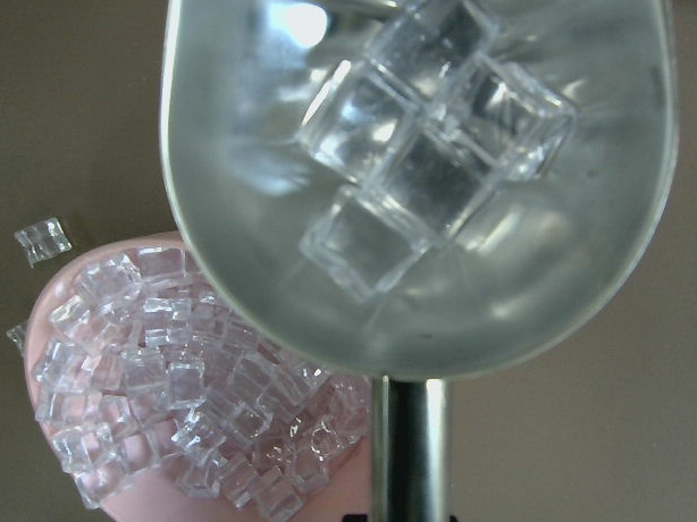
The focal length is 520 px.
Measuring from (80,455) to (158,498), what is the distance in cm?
5.6

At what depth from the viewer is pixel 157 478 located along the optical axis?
1.023ft

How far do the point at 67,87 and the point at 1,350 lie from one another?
229mm

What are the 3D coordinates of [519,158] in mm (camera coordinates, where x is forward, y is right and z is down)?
(124, 40, -24)

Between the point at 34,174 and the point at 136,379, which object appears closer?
the point at 136,379

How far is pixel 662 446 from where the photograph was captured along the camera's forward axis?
30.5 cm

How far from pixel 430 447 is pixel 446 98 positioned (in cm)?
7.8

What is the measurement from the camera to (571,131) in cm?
12.2

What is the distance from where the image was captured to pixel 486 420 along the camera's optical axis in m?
0.329

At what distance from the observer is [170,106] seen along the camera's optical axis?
0.123 meters

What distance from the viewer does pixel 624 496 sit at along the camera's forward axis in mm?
324

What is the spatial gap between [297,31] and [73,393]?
24.3 cm

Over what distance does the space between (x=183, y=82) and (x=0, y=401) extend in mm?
441

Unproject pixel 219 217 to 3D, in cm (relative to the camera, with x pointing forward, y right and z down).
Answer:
(12.4, -3.0, -1.0)

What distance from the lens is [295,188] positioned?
0.129 meters

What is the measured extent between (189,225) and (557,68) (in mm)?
94

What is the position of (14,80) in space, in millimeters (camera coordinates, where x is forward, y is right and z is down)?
(330, -210, -114)

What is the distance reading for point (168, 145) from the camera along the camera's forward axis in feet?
0.405

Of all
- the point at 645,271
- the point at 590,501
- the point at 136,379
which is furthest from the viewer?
the point at 590,501

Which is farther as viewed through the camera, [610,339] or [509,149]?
[610,339]

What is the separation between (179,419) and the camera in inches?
12.22

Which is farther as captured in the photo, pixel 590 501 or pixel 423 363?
pixel 590 501

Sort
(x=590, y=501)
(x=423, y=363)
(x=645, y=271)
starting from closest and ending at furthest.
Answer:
1. (x=423, y=363)
2. (x=645, y=271)
3. (x=590, y=501)
